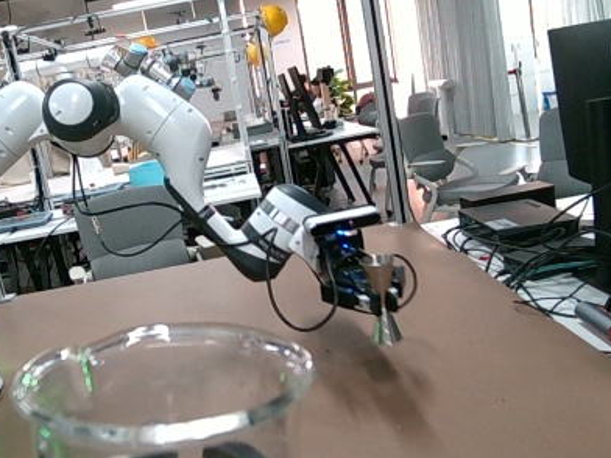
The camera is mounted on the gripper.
Q: Say which is more distant from the camera: the spot at pixel <554, 402> or the spot at pixel <549, 226>.
A: The spot at pixel <549, 226>, it's more distant.
Q: depth of the spot at pixel <574, 380>
Round it.
A: 33in from the camera.
Q: What's the camera depth reading for the spot at pixel <488, 355>? Round it.
A: It's 37in away.
Q: Work out how far the spot at pixel <477, 197> is from the camera's viewpoint. Round it.
A: Roughly 66in.
Q: In the actual world, the spot at pixel <477, 197> is how far from the spot at pixel <574, 380>? Round it.
A: I'd say 35in.
